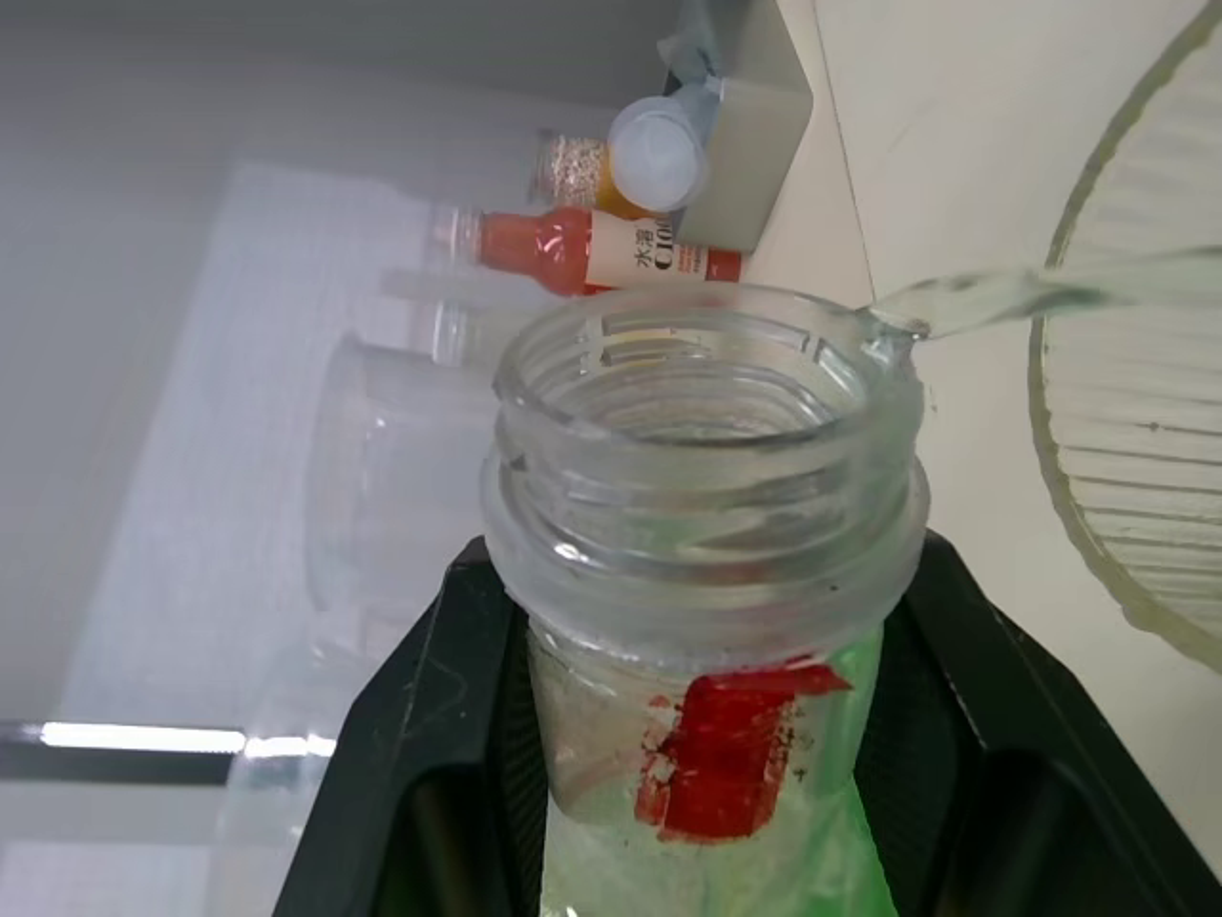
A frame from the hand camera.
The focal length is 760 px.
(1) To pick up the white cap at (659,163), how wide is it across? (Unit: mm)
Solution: Probably around 52 millimeters.
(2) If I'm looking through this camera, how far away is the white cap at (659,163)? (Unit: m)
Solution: Estimated at 0.429 meters.
